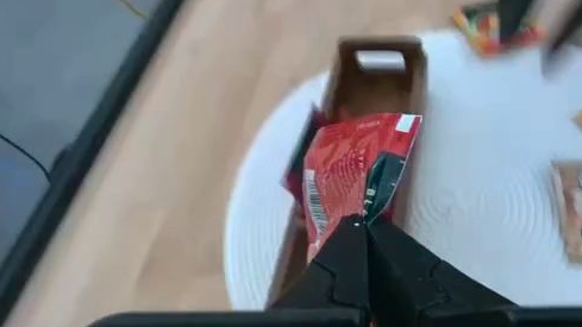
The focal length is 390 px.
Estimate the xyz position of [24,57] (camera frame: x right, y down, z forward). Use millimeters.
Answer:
(-1519, -608, 2311)

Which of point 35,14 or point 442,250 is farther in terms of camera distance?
point 35,14

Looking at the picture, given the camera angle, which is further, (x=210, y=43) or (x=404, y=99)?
(x=210, y=43)

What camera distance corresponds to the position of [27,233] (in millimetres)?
378

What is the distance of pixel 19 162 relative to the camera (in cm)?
186.6

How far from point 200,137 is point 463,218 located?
260mm

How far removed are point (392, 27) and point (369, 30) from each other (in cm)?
2.4

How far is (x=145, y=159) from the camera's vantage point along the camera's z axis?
0.405m

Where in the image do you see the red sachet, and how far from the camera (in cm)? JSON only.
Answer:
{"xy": [355, 171], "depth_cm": 12.3}

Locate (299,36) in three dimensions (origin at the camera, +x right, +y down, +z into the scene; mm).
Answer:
(10, -144, 433)

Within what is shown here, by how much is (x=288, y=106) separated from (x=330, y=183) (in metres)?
0.260

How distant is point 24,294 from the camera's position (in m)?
0.365

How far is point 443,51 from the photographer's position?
14.24 inches

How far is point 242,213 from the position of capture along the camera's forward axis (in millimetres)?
337

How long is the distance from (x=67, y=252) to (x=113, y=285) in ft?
0.225

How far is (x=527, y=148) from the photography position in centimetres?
28.9

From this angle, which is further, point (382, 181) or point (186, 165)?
point (186, 165)

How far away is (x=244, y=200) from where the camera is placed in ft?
1.125
